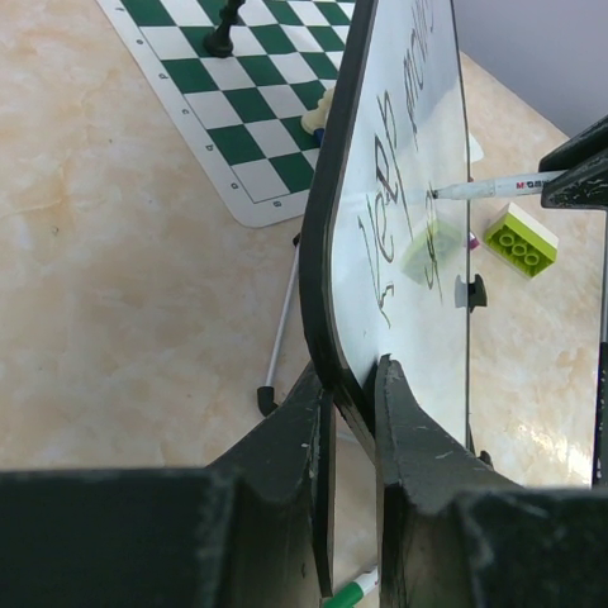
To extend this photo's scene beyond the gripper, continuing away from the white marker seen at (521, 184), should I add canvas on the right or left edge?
left

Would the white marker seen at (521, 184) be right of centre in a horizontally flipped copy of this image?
no

